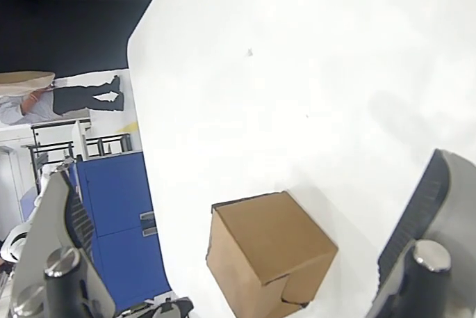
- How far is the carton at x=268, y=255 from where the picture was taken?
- The camera is 26.4 cm from the carton at x=268, y=255.
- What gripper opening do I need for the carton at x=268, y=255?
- Just about 10.6 cm.
